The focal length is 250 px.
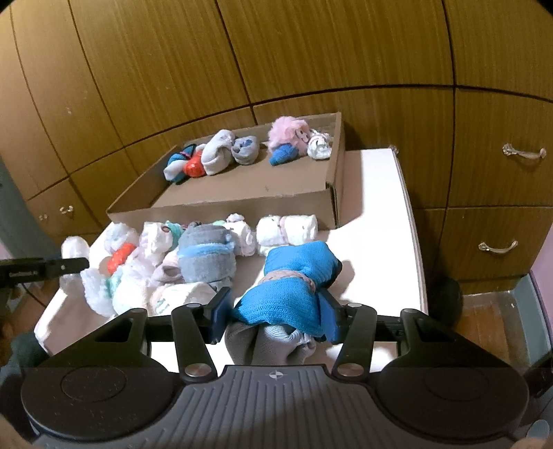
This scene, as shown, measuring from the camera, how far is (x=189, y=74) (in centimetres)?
35.9

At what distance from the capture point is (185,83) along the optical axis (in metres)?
0.371

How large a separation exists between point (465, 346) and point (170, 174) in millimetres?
432

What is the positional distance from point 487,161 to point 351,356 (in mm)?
451

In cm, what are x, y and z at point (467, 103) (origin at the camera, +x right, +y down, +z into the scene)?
(28.6, -19.7, 26.8)

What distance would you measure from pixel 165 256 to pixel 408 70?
1.255ft

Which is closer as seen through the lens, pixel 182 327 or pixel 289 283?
pixel 182 327

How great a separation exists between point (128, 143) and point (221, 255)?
0.473 metres

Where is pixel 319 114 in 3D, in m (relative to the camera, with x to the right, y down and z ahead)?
(0.067, -0.183, 0.360)

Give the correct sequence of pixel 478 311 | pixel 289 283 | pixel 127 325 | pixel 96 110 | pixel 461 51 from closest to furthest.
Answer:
pixel 127 325, pixel 289 283, pixel 461 51, pixel 96 110, pixel 478 311

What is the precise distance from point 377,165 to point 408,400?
29.6 centimetres

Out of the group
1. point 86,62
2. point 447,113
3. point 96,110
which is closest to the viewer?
point 447,113

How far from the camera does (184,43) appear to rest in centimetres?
31.8

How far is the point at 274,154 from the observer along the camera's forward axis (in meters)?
0.342

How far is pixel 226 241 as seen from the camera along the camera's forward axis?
0.202 m

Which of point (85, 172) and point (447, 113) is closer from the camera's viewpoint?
point (447, 113)

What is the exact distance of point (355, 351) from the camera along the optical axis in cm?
6.5

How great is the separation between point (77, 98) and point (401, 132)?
703 millimetres

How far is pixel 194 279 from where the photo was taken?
7.29 inches

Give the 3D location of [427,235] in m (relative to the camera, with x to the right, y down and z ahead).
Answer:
(0.310, 0.001, 0.466)

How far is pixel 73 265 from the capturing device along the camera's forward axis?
8.55 inches

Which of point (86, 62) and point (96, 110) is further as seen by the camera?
point (96, 110)

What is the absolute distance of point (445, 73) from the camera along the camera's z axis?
25.3 centimetres
